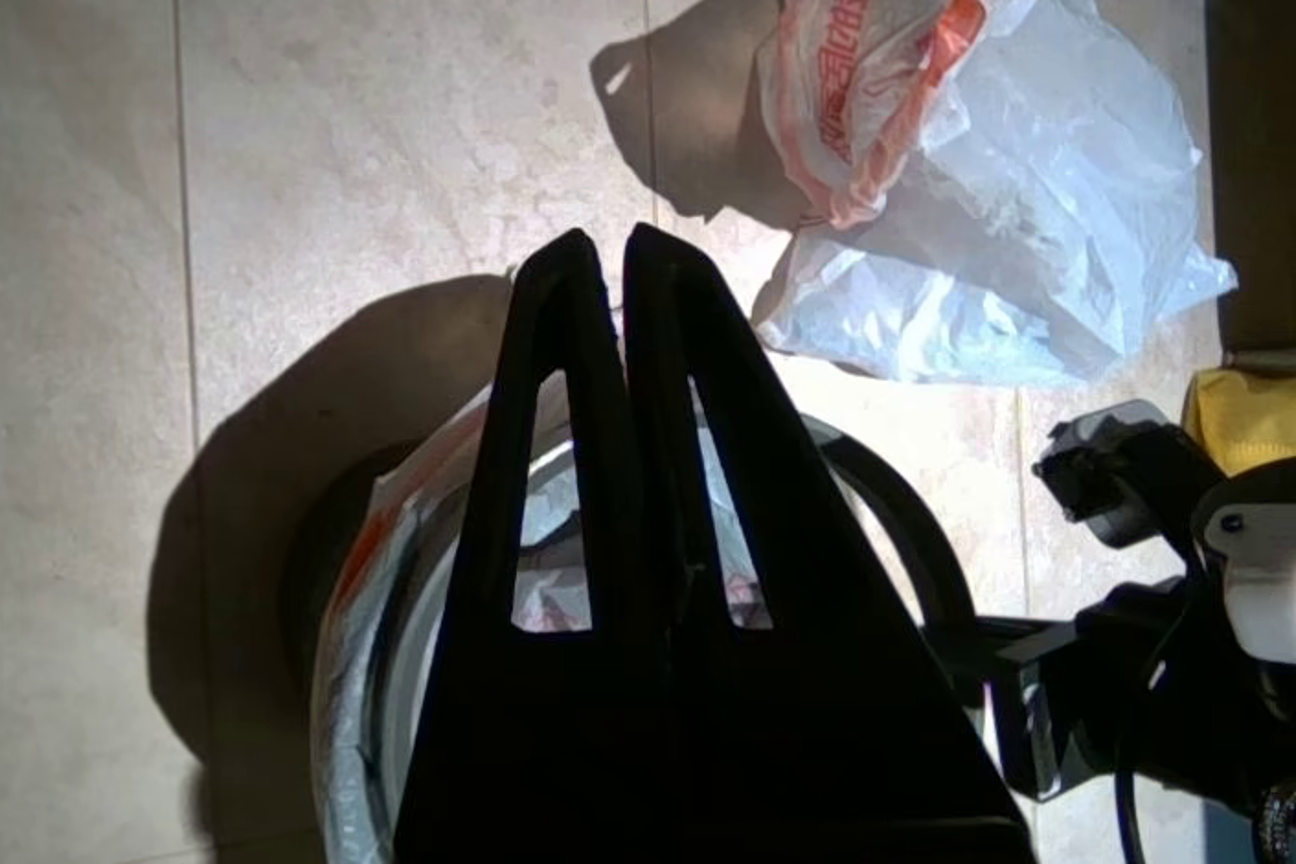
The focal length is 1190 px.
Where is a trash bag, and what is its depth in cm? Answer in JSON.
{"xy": [975, 120], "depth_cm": 55.0}
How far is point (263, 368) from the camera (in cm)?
73.1
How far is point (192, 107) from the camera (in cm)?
72.0
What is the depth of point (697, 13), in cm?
82.9
